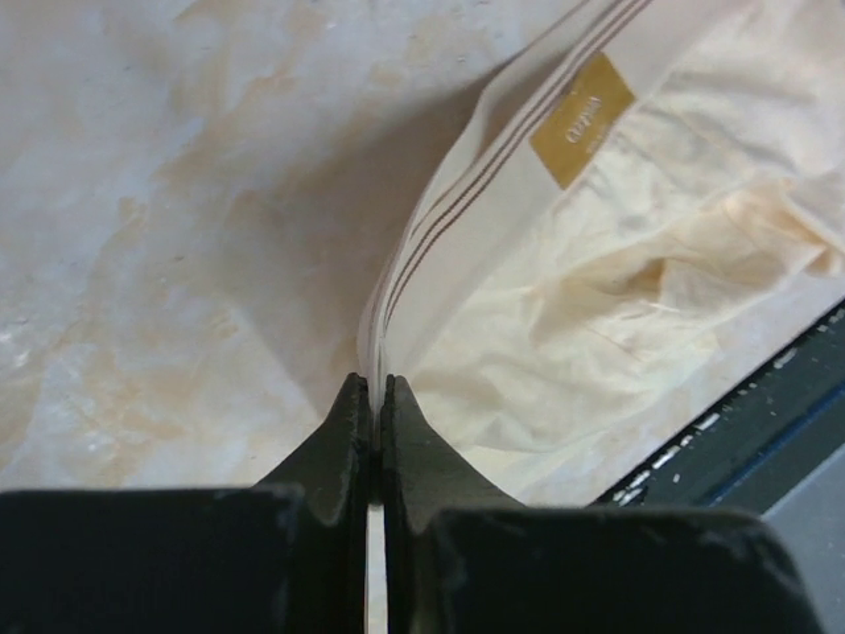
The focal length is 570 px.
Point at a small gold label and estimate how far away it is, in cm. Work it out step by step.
Location: (569, 135)
Opposite edges: (558, 103), (605, 138)
Span in pixels = √((605 - 558)² + (138 - 103)²) = 59 px
Real span ≈ 2.3 cm
Depth = focal length × real span / span in pixels = 570 × 2.3 / 59 = 22.2 cm
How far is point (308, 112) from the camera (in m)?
0.187
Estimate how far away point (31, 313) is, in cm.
17.7
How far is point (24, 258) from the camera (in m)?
0.171
